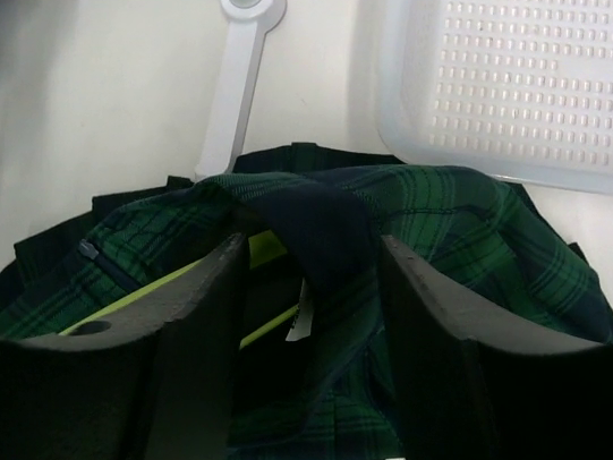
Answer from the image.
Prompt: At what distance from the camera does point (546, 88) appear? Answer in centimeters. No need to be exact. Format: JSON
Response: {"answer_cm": 29}

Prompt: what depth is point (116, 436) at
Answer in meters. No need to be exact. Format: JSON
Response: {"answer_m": 0.06}

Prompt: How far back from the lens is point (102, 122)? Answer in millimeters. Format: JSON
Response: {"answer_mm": 343}

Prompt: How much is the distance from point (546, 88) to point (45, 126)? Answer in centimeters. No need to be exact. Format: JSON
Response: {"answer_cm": 38}

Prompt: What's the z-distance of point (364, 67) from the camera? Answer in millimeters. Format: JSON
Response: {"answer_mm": 297}

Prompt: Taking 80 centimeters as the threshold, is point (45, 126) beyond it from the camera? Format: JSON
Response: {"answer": false}

